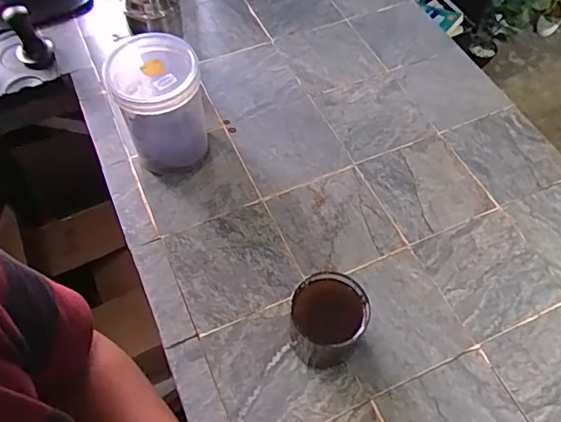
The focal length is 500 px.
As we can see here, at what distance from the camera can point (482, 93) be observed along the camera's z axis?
0.838 meters

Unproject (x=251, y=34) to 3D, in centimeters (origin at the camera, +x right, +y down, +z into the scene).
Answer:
(-5.2, -31.5, 90.2)

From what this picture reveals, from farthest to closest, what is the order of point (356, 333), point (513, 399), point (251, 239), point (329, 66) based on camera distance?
point (329, 66)
point (251, 239)
point (513, 399)
point (356, 333)

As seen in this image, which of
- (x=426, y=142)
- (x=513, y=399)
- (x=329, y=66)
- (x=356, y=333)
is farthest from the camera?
(x=329, y=66)

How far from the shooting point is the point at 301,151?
0.763 m

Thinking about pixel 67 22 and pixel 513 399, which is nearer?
pixel 513 399

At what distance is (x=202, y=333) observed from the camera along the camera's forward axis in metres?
0.611

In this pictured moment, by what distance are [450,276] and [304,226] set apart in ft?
0.659

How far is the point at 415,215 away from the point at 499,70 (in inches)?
82.99

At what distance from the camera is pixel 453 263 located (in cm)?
66.6

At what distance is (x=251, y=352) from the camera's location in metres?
0.598

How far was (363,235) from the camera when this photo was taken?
68.8 cm

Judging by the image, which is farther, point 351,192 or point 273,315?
point 351,192

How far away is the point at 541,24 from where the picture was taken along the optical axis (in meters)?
2.525

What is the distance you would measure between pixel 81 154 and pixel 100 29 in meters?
0.302

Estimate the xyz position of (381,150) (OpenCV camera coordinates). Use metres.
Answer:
(0.155, -0.093, 0.773)

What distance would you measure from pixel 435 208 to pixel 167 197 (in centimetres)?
38.2

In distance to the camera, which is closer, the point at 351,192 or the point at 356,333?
the point at 356,333

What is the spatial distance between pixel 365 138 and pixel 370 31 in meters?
0.263

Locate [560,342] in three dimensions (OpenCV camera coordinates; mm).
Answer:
(339, 159, 611)

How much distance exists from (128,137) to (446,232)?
49.6 centimetres

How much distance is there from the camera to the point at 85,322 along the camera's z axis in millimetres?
424

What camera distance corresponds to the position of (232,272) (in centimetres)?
65.5
